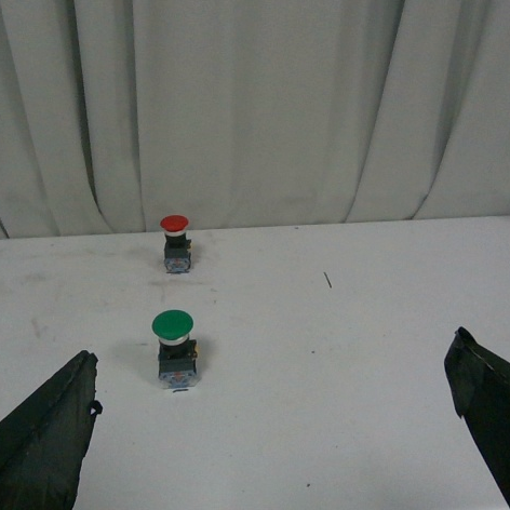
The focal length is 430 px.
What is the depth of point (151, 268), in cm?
62.0
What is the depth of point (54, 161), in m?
0.616
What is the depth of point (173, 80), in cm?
55.8
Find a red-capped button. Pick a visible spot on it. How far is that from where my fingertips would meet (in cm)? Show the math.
Where the fingertips would meet: pixel (253, 352), depth ≈ 10.0 cm
Red-capped button: pixel (174, 223), depth ≈ 57.7 cm
Forward = object depth − fingertip depth = 57.7 − 10.0 = 47.7 cm
Right of the fingertips ≈ -6.9 cm
Down from the fingertips ≈ -6.6 cm
Straight-line distance = √(forward² + right² + down²) = √(47.7² + (-6.9)² + (-6.6)²) = 48.6 cm
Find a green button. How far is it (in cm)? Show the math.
Location: (172, 325)
Edge pixels: (152, 325), (192, 325)
Span in pixels = 192 − 152 = 40 px
True span ≈ 3.7 cm
Depth = focal length × true span ÷ span in pixels = 430 × 3.7 ÷ 40 = 39.8 cm
